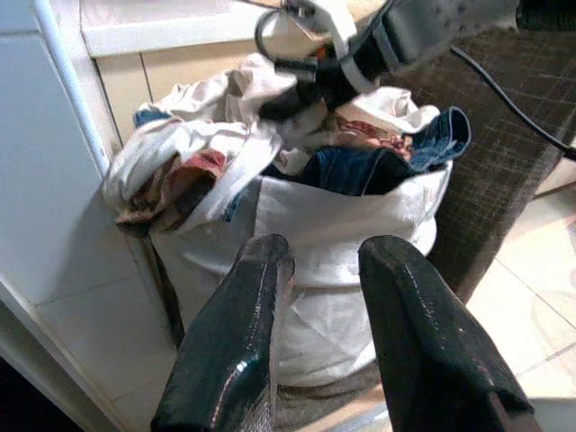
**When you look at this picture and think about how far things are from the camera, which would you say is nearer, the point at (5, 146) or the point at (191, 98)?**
point at (5, 146)

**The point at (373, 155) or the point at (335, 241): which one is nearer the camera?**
point at (373, 155)

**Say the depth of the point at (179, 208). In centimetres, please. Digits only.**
33.9

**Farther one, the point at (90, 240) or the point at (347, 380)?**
point at (347, 380)

